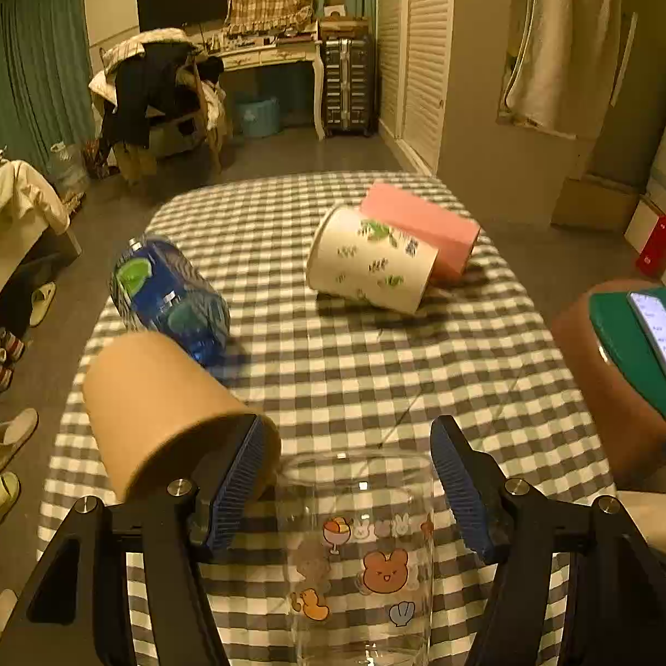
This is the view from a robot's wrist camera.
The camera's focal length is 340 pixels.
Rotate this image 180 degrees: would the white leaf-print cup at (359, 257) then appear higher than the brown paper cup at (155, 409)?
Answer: no
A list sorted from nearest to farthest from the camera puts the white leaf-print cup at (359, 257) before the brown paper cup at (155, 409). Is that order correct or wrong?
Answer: wrong
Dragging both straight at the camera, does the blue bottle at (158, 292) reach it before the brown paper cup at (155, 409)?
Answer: no
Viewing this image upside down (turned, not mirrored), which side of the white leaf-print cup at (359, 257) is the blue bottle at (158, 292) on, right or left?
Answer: right
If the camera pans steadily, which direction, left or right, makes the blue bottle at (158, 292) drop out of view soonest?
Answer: right
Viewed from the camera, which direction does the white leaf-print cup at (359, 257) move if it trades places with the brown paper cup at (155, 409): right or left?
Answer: left
